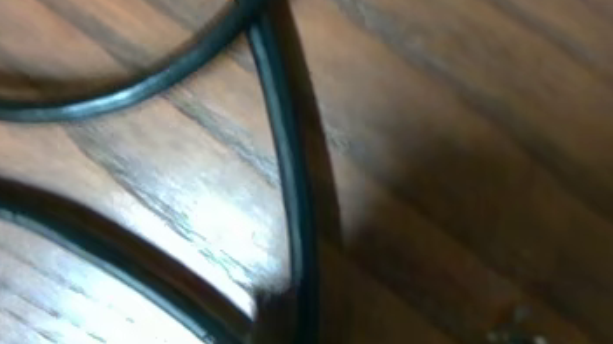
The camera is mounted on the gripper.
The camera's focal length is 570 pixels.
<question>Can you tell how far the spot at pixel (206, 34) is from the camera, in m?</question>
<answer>about 0.096 m</answer>
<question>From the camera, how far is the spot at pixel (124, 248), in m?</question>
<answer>about 0.105 m</answer>
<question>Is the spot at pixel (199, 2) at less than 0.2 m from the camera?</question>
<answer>yes</answer>
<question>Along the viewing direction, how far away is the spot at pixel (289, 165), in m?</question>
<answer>about 0.096 m</answer>
